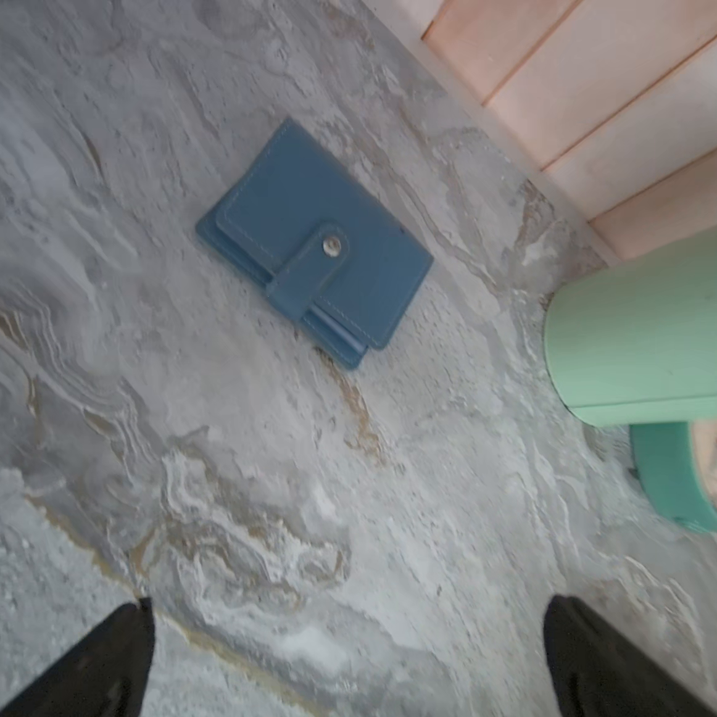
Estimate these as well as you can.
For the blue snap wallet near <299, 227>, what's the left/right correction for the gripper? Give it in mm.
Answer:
left: 24 millimeters
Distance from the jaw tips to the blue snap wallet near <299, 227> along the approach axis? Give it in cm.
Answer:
15.3 centimeters
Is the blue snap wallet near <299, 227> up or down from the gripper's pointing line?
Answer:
up
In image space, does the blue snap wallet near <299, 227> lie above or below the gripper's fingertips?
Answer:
above
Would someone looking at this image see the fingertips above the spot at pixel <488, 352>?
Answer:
no
